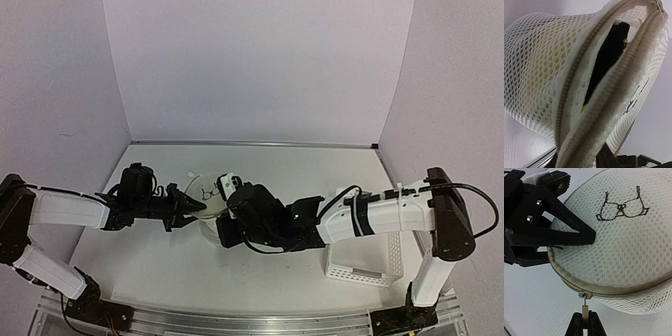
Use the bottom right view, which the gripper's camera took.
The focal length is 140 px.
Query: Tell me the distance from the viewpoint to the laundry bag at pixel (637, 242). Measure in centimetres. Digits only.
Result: 9.5
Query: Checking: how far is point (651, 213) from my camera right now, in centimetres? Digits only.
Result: 10.0
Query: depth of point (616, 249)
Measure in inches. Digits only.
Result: 3.9
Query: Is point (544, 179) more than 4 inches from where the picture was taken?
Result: yes
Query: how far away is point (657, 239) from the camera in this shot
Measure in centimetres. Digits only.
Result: 9.0
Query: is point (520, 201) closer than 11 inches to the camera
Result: yes
